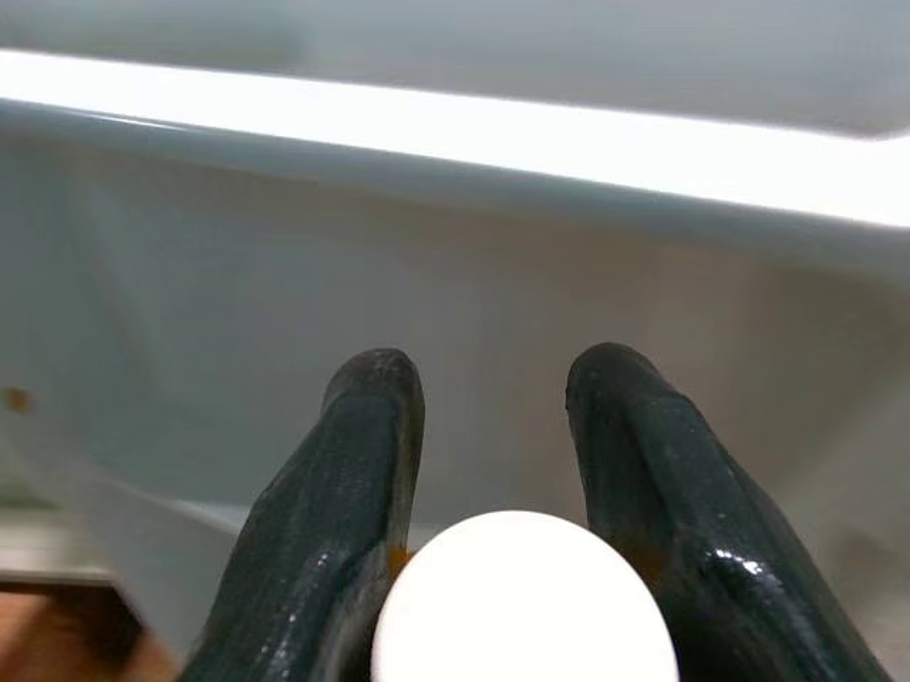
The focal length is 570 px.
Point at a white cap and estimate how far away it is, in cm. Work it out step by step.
Position in the image: (525, 598)
Edges: (388, 596), (651, 596)
Span in pixels = 651 - 388 = 263 px
True span: about 2.7 cm
Distance from the camera = focal length * true span / span in pixels = 570 * 2.7 / 263 = 5.9 cm
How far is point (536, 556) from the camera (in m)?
0.060
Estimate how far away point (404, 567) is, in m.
0.062
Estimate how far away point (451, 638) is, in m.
0.055
